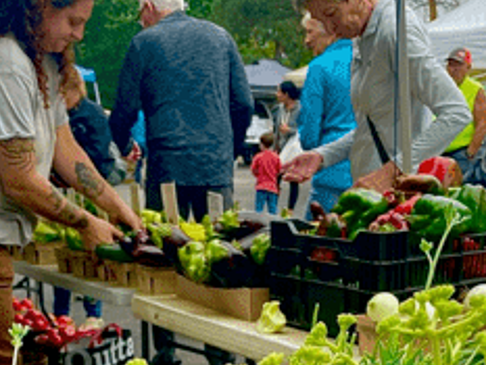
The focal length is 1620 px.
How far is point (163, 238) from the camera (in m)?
4.880
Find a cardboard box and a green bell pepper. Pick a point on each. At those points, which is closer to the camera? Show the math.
Cardboard box: pixel (224, 299), depth ≈ 464.2 cm
Green bell pepper: pixel (436, 215), depth ≈ 418.2 cm
Comparison: 418.2 < 464.2
Closer to the camera: green bell pepper
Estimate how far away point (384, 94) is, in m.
5.288
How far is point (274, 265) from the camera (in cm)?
449.7
